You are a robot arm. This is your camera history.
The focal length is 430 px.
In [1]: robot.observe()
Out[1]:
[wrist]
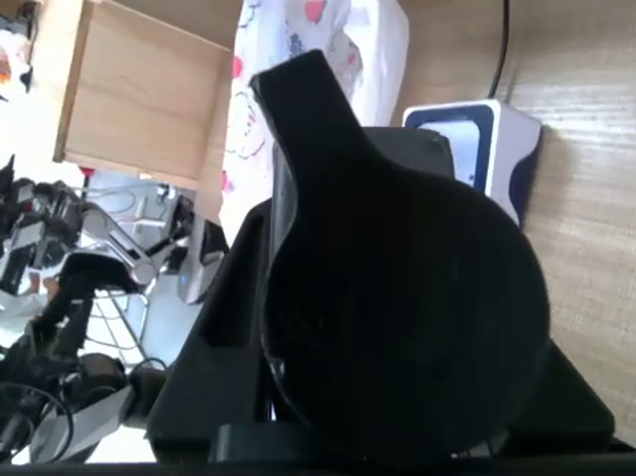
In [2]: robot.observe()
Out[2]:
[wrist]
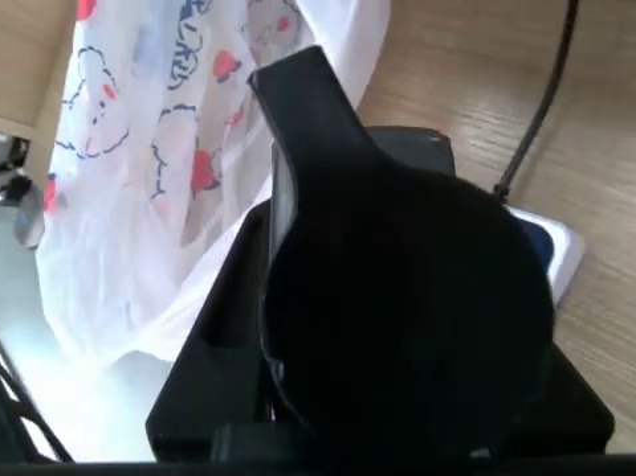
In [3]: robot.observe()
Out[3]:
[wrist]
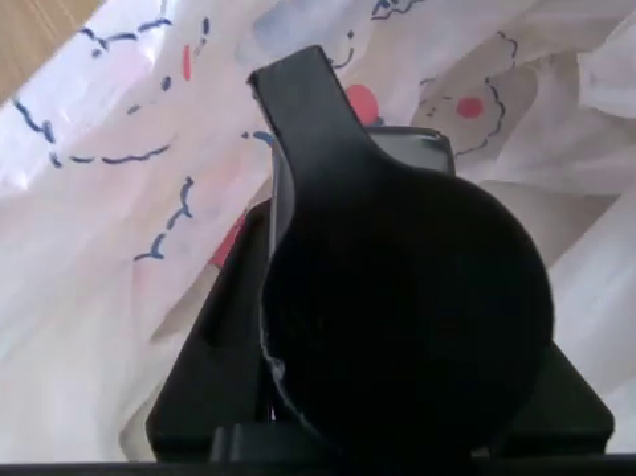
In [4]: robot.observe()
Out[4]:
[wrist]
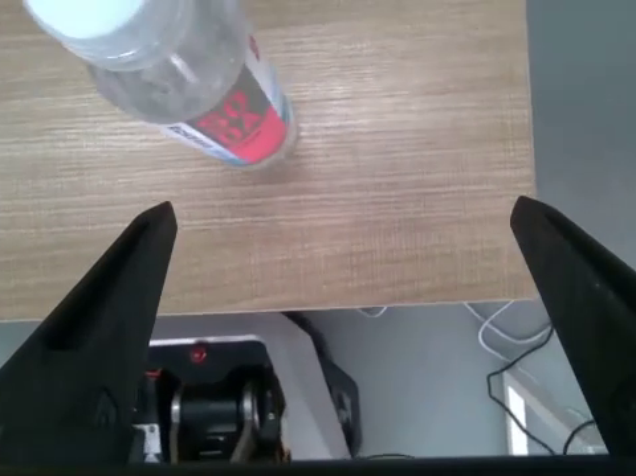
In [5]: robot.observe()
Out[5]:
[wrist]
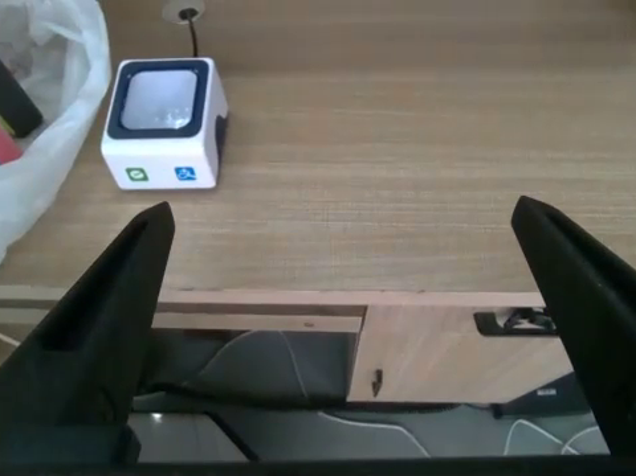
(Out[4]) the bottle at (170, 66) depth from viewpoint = 13cm
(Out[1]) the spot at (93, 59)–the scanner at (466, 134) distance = 66cm
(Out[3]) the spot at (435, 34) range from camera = 18cm
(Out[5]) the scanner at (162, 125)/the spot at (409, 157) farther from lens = the spot at (409, 157)
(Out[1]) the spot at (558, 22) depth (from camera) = 34cm
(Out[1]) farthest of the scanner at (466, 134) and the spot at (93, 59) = the spot at (93, 59)
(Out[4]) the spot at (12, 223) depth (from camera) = 29cm
